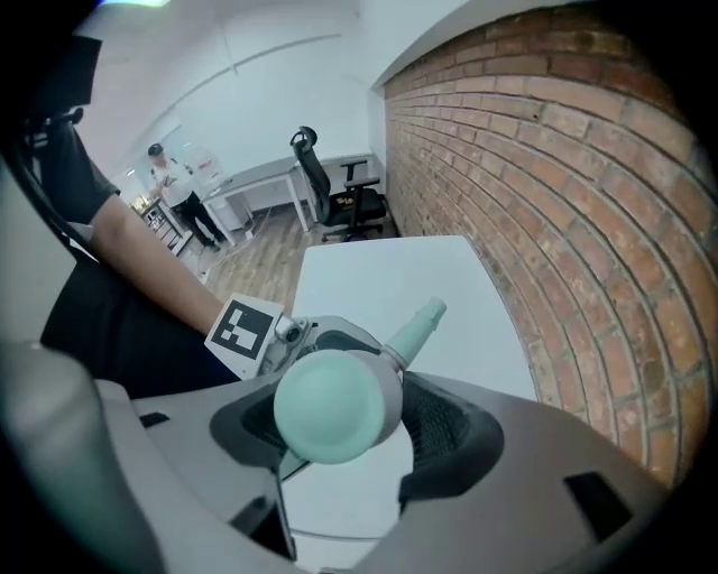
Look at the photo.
The camera is separated from point (385, 233) by 173 cm.
The vector from point (413, 182) to point (419, 306) has a length of 102 cm.
Relative to the camera, point (340, 188) sits at a depth of 211 cm.
